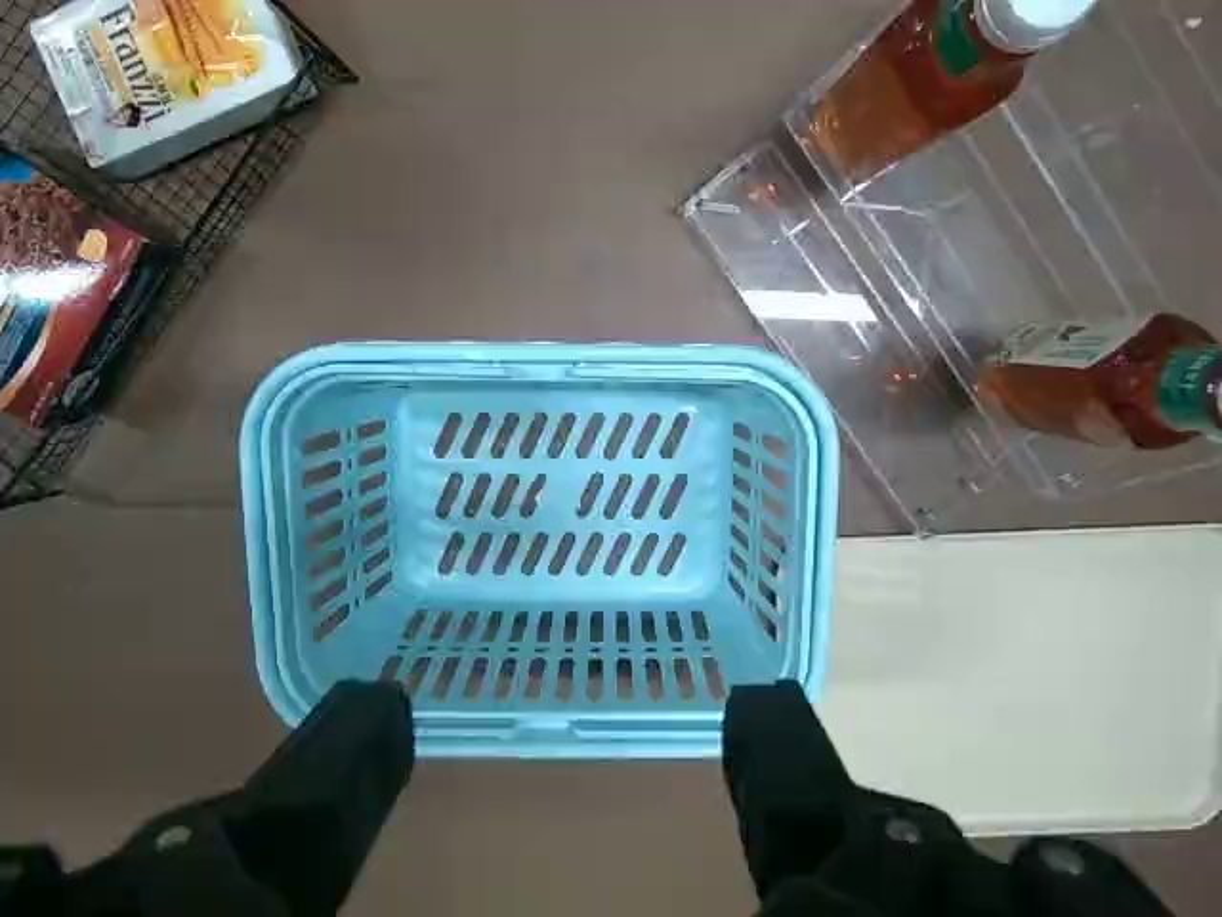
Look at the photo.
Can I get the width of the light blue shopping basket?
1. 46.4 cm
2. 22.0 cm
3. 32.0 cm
3
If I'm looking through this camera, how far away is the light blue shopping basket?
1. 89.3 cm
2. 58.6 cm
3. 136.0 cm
2
